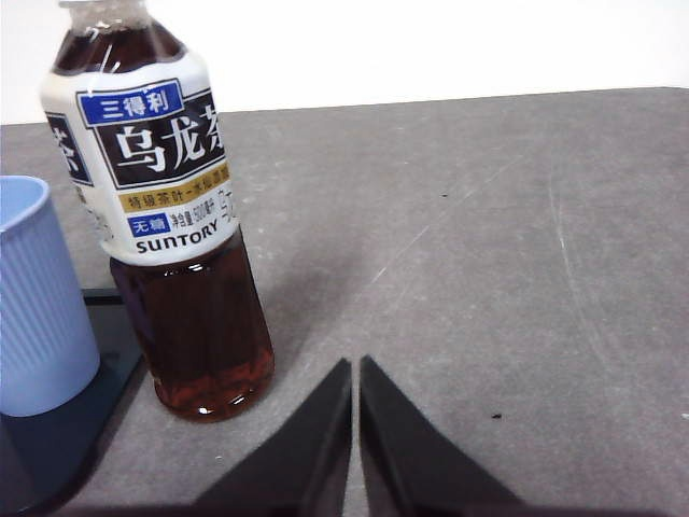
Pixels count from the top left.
1. Any idea how far the blue cup at (x=38, y=303) is from the dark tea bottle at (x=173, y=215) in inches?
4.0 in
2. What is the distance between the camera and the blue cup at (x=38, y=303) in inches?
9.1 in
3. Distance, the spot at pixel (x=346, y=65) to the spot at pixel (x=656, y=395) in inches?
21.8 in
